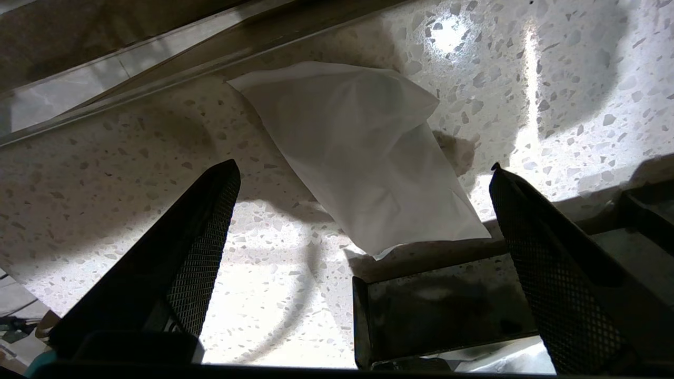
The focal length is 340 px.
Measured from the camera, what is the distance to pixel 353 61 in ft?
0.379

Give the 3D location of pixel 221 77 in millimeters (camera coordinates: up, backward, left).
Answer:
(40, -116, 39)

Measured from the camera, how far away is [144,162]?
0.131 metres

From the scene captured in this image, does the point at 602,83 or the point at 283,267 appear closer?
the point at 602,83

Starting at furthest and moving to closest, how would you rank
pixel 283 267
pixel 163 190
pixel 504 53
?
pixel 283 267, pixel 163 190, pixel 504 53

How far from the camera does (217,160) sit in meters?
0.133

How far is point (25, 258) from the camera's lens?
0.154 m

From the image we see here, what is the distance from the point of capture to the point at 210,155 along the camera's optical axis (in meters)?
0.132

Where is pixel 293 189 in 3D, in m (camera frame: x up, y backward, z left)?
(0.002, -0.142, 0.018)

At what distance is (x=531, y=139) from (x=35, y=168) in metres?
0.195

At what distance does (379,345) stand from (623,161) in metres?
0.129

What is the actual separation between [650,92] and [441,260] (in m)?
0.106

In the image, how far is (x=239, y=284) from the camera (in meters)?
0.170

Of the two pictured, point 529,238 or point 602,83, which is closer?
point 529,238

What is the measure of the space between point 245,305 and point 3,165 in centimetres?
11.6

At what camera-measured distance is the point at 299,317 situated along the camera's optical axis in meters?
0.185

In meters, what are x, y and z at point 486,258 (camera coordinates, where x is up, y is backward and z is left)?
(-0.030, -0.164, -0.072)

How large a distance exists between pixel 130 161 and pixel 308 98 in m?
0.075

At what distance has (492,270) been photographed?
15.7 cm

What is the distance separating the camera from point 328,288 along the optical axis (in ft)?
0.571

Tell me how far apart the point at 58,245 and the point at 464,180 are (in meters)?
0.181

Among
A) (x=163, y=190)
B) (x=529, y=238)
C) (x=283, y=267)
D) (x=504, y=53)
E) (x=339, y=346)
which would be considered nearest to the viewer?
(x=529, y=238)

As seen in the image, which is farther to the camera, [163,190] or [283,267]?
[283,267]
